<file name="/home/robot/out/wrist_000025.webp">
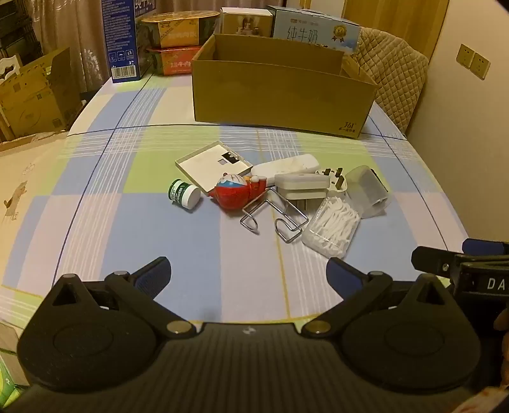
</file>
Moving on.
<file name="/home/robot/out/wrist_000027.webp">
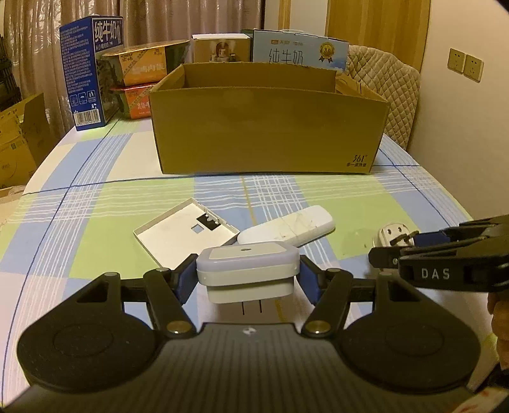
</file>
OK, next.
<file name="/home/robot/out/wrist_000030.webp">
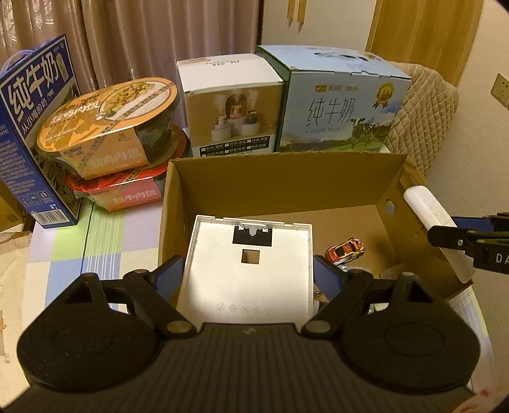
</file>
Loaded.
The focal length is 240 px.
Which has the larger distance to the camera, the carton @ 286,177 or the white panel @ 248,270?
the carton
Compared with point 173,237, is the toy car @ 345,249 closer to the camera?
no
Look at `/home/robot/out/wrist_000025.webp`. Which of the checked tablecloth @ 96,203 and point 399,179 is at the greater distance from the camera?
point 399,179
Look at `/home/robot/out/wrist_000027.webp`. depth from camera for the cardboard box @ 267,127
11.8 in
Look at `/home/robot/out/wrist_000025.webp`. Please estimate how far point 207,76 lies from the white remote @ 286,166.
8.1 in
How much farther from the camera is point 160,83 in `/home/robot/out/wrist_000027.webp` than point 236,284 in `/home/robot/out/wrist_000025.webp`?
1.6 in
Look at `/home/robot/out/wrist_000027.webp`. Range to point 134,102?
18.4 in
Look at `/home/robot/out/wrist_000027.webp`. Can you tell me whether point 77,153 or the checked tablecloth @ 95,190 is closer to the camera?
the checked tablecloth @ 95,190
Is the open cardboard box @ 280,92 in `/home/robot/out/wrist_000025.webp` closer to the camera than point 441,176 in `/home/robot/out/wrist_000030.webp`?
yes
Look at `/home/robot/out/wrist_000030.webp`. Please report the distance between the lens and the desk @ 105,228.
13.4 in
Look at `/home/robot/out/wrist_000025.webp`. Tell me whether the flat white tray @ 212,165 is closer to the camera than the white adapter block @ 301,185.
no
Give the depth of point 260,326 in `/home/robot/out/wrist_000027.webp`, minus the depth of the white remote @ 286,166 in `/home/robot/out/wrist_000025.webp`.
-11.6 in
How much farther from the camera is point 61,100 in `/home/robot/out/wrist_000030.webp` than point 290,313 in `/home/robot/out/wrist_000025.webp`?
1.8 in
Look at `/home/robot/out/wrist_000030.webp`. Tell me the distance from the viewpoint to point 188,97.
10.4 in
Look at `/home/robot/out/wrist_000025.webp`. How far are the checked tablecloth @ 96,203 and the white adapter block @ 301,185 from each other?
11.5 in
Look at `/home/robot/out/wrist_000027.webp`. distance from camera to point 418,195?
12.9 in
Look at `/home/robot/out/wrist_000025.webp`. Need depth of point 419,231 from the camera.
12.3 in
